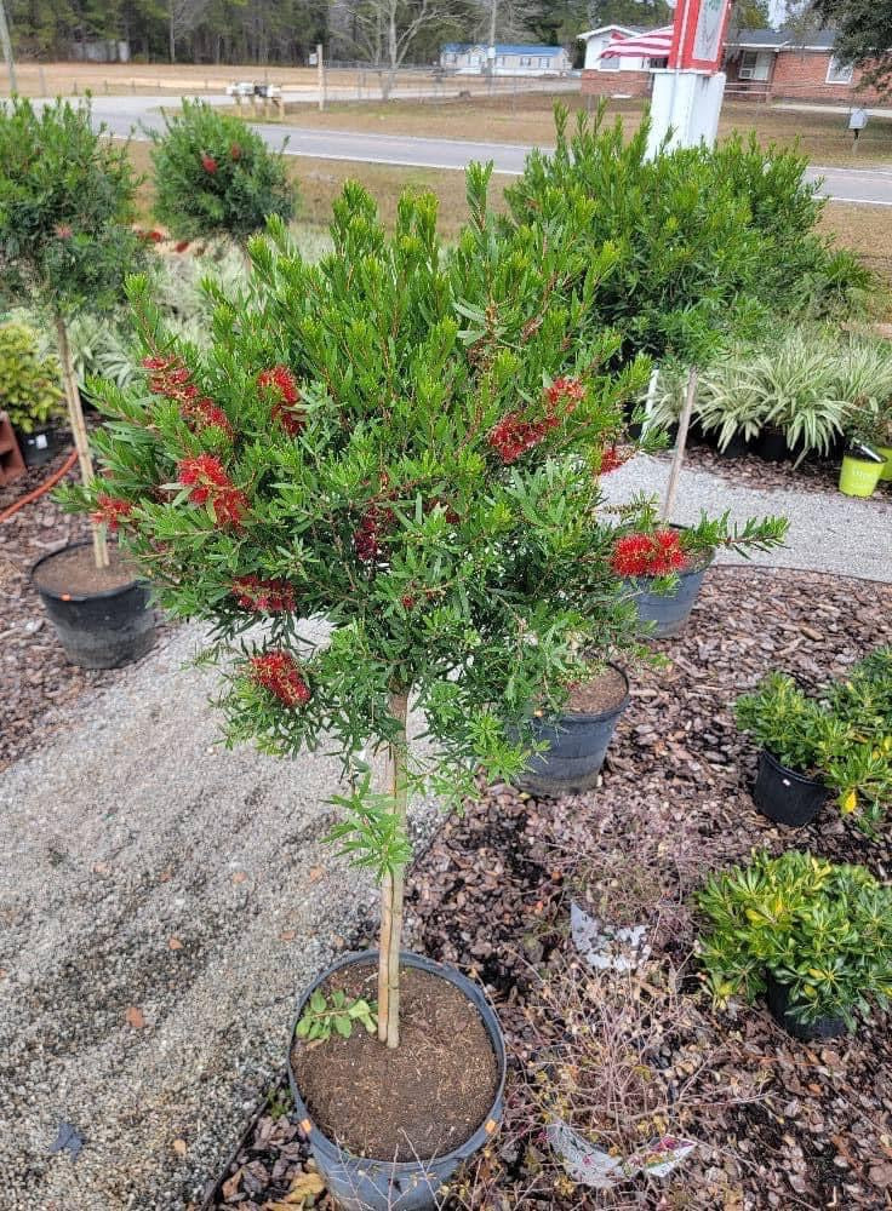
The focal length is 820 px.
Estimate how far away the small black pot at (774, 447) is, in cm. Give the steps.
Endpoints: (753, 451), (790, 451)
Real size ~ 30.0 cm
Size in pixels = 790 - 753 = 37 px
Distance from the camera = focal length * real size / size in pixels = 820 * 30.0 / 37 = 664.9 cm
